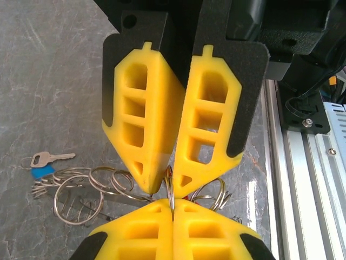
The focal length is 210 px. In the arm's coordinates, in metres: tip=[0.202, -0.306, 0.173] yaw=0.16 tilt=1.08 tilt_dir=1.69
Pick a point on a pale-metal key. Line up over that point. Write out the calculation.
Pale-metal key: at (49, 158)
Where the gripper would land: (165, 252)
Offset right in the image ≈ -0.154 m
Offset up in the image ≈ 0.106 m
Image right, in the arm's axes = (cos(yaw), sin(yaw)) = (cos(0.16), sin(0.16)) = (0.987, 0.159)
Image up, in the arm's axes = (-sin(yaw), cos(yaw)) = (-0.159, 0.987)
Move = offset right · image right + offset up · image up = -0.154 · (0.987, 0.159) + 0.106 · (-0.159, 0.987) = (-0.169, 0.080) m
New position = tip + move = (0.202, -0.306) + (-0.169, 0.080) = (0.033, -0.226) m
Distance to move = √((-0.169)² + 0.080²) = 0.187 m
Lined up to begin with (within 0.02 m)? 0.187 ≥ 0.02, so no
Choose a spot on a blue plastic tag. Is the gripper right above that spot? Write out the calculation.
Blue plastic tag: at (42, 171)
Where the gripper would land: (165, 252)
Offset right in the image ≈ -0.156 m
Offset up in the image ≈ 0.086 m
Image right, in the arm's axes = (cos(yaw), sin(yaw)) = (cos(0.16), sin(0.16)) = (0.987, 0.159)
Image up, in the arm's axes = (-sin(yaw), cos(yaw)) = (-0.159, 0.987)
Move = offset right · image right + offset up · image up = -0.156 · (0.987, 0.159) + 0.086 · (-0.159, 0.987) = (-0.168, 0.060) m
New position = tip + move = (0.202, -0.306) + (-0.168, 0.060) = (0.034, -0.246) m
Distance to move = √((-0.168)² + 0.060²) = 0.178 m
Lined up (within 0.02 m)? 0.178 ≥ 0.02, so no
